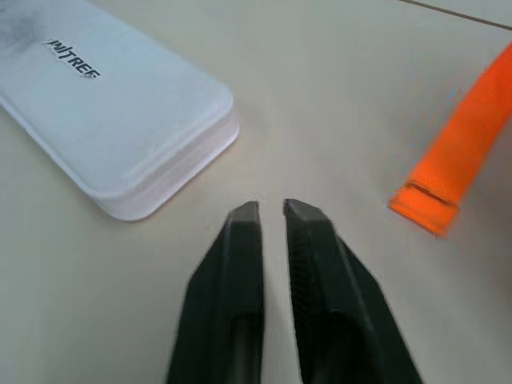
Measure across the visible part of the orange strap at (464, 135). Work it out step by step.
Real size ≈ 2.4 cm
Endpoints: (447, 123), (487, 152)
Size in the image = √((487 - 447)² + (152 - 123)²) = 49 px
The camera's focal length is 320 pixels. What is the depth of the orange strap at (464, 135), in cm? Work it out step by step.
Depth = focal length · real size / size in the image = 320 · 2.4 / 49 = 15.7 cm
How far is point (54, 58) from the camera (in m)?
0.170
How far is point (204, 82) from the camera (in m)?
0.150
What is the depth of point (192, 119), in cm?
13.8
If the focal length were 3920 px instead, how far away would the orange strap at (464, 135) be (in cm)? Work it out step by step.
Depth = focal length · real size / size in the image = 3920 · 2.4 / 49 = 192.0 cm
